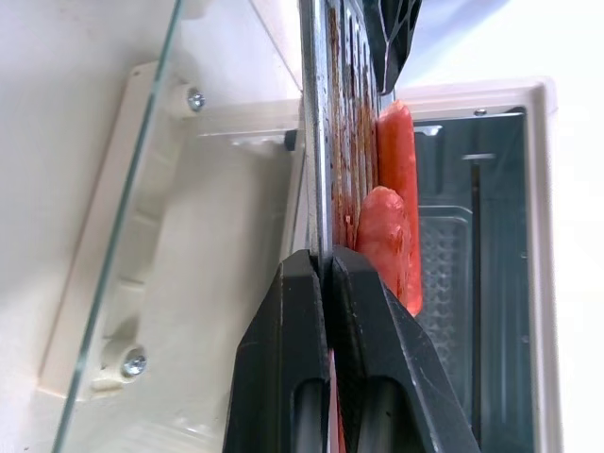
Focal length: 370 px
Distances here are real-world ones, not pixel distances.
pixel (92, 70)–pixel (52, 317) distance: 4 in.
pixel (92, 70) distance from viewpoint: 7 in.
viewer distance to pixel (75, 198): 6 in.
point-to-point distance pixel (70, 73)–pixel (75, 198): 2 in.
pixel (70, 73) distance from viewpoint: 6 in.
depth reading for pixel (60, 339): 6 in.
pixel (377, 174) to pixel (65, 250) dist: 5 in.
